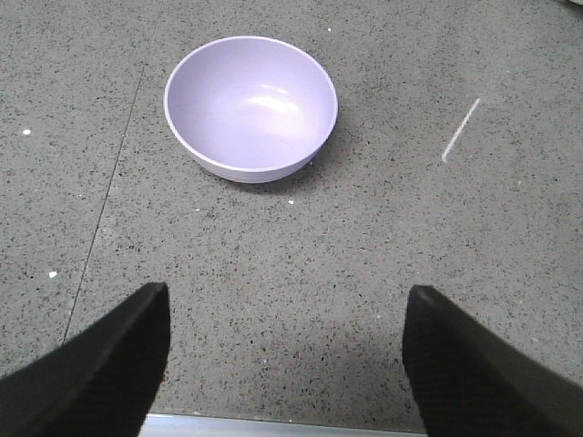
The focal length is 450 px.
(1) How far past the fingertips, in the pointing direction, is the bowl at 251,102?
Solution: about 30.2 cm
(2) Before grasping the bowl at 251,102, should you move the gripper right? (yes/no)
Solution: no
